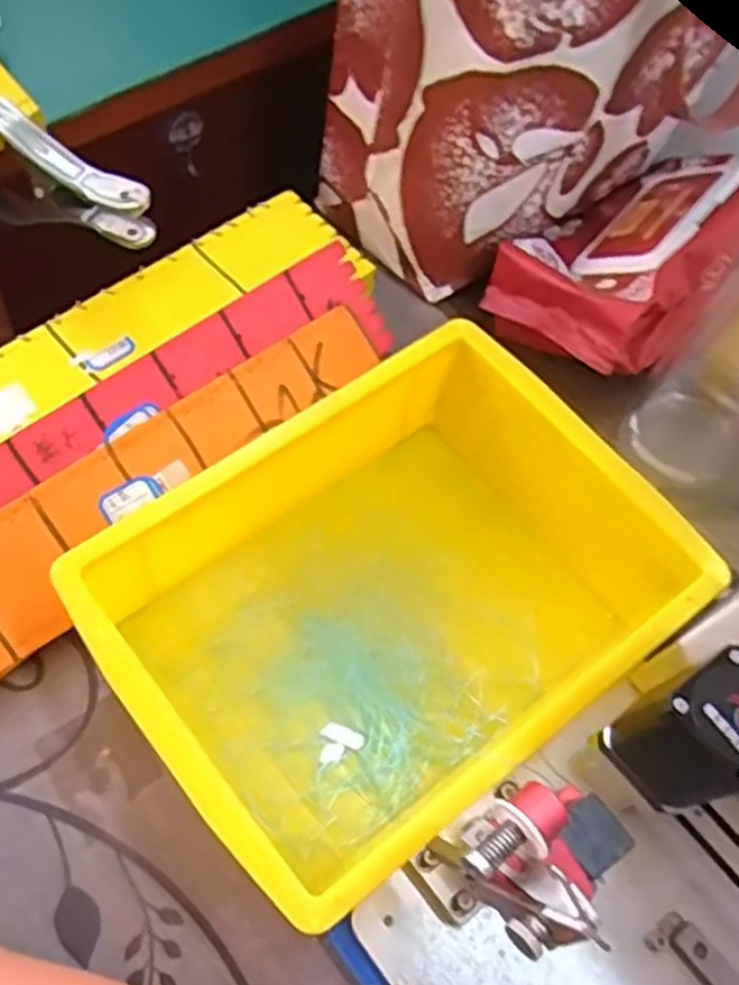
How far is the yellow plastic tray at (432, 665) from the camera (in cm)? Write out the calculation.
Edge pixels: (170, 776), (584, 421)
True span: about 25.8 cm
Span in pixels = sqrt((584 - 170)^2 + (776 - 421)^2) = 545 px
Focal length: about 780 px
Distance = focal length * true span / span in pixels = 780 * 25.8 / 545 = 36.9 cm
